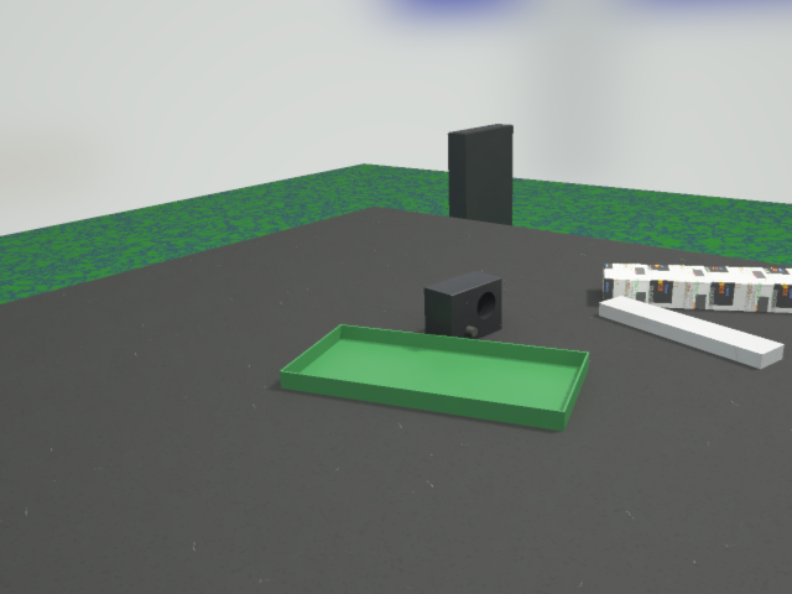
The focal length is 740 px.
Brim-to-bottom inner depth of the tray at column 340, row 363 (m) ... 0.013 m
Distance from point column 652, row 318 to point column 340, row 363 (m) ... 0.282 m
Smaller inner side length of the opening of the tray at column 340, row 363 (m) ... 0.105 m
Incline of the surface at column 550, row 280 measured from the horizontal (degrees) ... 0 degrees
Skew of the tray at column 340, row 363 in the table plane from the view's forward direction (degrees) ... 67 degrees
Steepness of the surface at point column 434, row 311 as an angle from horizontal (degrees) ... 90 degrees
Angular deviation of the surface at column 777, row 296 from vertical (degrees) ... 0 degrees
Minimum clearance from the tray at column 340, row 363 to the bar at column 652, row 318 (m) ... 0.102 m
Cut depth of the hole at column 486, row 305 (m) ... 0.013 m
